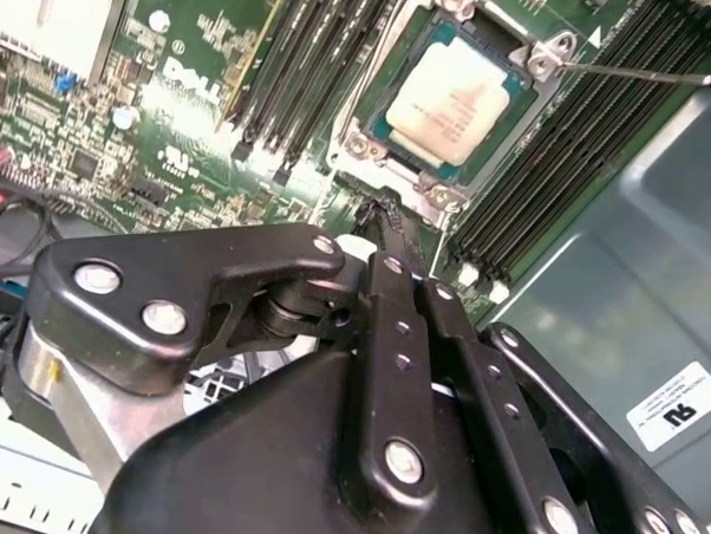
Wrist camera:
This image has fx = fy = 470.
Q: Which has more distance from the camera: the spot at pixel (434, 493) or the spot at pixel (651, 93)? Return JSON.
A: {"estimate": "spot at pixel (651, 93)"}
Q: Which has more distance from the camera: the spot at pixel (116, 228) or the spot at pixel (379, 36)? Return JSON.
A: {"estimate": "spot at pixel (116, 228)"}
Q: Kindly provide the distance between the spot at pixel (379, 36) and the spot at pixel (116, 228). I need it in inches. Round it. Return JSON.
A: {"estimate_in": 6}
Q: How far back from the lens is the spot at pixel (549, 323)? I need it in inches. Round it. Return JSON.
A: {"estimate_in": 9}
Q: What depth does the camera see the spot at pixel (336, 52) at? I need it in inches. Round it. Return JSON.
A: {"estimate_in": 8}
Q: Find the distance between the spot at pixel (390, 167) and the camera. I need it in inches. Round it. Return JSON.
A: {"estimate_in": 9}
